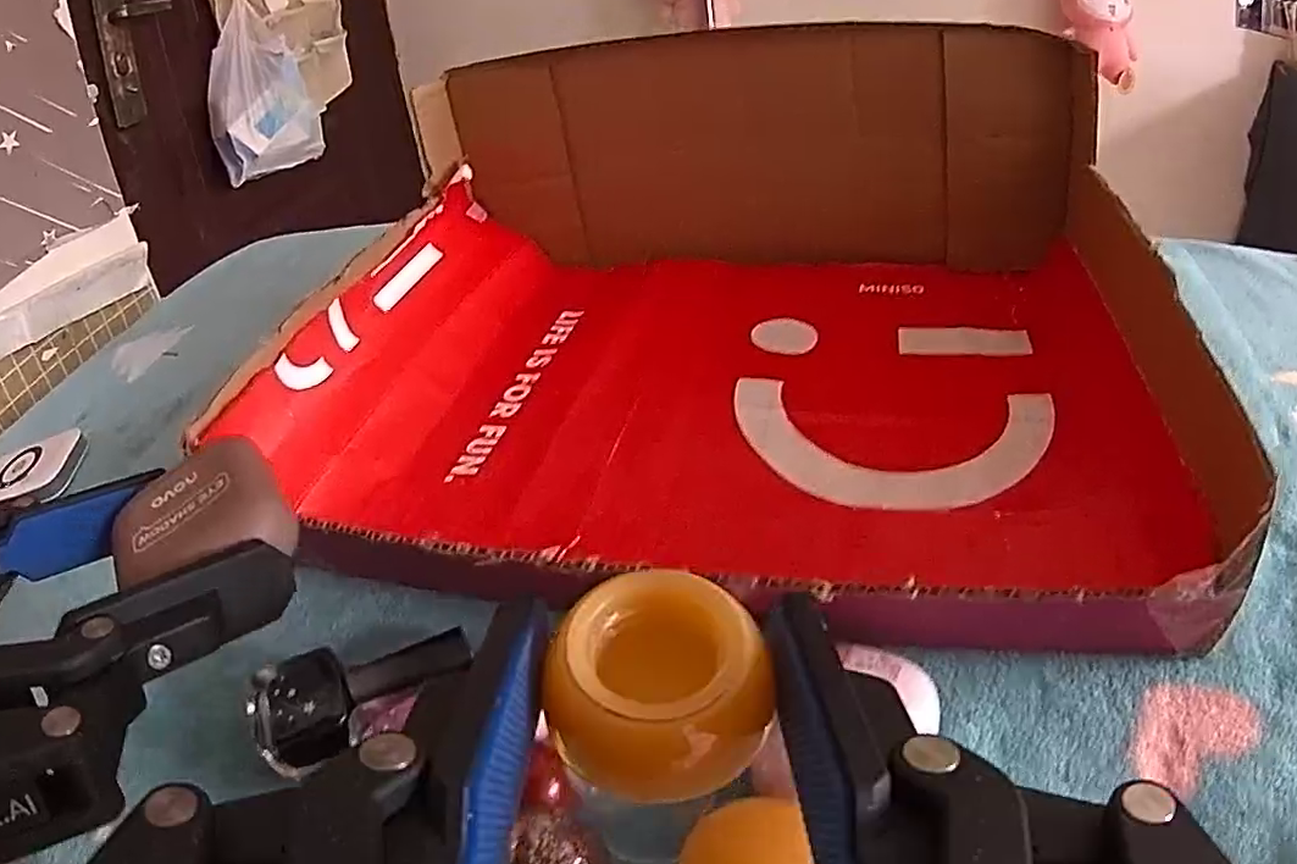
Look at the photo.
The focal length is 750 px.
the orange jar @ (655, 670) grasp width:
32 millimetres
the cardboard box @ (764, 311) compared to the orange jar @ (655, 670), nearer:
the orange jar
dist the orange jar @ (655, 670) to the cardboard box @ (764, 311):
294 millimetres
